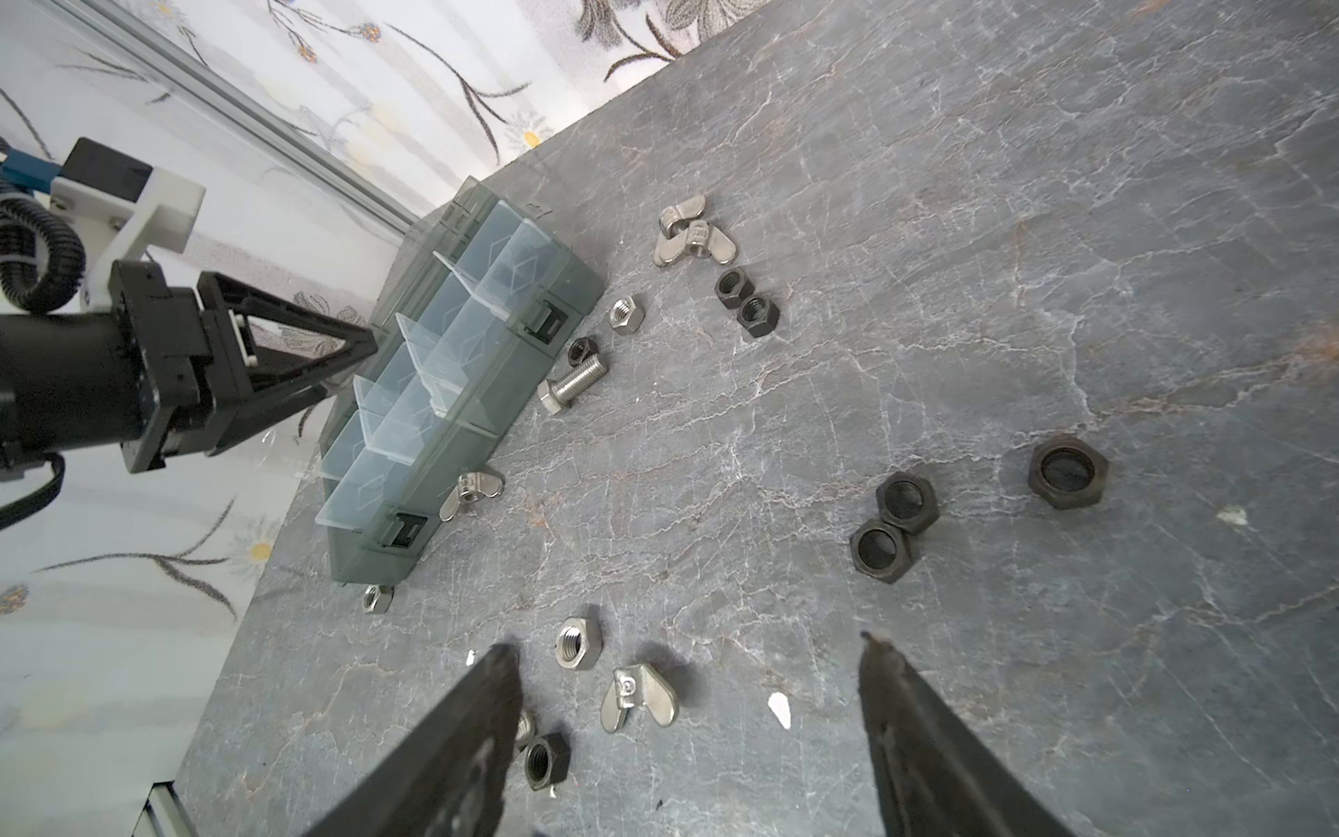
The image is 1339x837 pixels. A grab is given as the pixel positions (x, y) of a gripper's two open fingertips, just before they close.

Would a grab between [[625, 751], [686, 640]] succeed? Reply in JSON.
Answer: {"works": true}

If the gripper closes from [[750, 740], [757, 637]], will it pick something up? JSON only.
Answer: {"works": false, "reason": "misses"}

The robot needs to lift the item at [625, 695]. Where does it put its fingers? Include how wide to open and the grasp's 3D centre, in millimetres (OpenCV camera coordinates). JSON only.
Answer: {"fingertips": [[651, 742], [665, 638]], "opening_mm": 42, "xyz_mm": [-13, 128, 226]}

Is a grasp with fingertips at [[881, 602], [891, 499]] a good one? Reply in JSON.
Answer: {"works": false, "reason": "finger_hits_object"}

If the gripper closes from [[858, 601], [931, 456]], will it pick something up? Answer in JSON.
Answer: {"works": true}

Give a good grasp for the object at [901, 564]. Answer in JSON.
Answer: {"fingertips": [[848, 502], [953, 561]]}

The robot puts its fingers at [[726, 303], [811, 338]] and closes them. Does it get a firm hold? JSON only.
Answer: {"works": false, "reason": "blocked"}

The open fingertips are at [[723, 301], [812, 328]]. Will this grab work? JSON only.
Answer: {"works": false, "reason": "blocked"}

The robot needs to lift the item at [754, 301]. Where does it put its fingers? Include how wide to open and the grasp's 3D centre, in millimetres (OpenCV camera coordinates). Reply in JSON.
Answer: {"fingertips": [[734, 346], [790, 292]], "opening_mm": 42, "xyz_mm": [43, -44, 273]}

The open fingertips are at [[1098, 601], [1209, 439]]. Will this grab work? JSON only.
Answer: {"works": false, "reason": "misses"}

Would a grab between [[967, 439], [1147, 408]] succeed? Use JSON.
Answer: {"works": false, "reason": "slips"}

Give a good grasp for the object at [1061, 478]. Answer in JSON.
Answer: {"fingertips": [[994, 465], [1151, 492]]}

